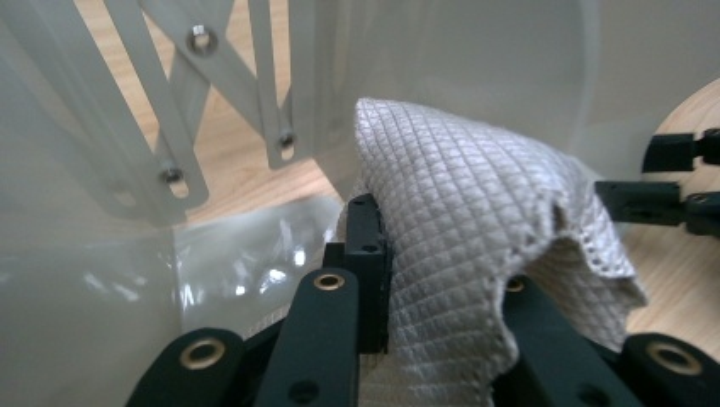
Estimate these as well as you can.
need distance the surface at [158, 33] to the surface at [175, 243] About 4.0 inches
need distance the surface at [121, 355] to the surface at [82, 334] About 0.8 inches
need distance the surface at [269, 58] to the surface at [191, 195] About 3.1 inches
How far is the surface at [121, 355] from me, looking through this camera? About 5.9 inches
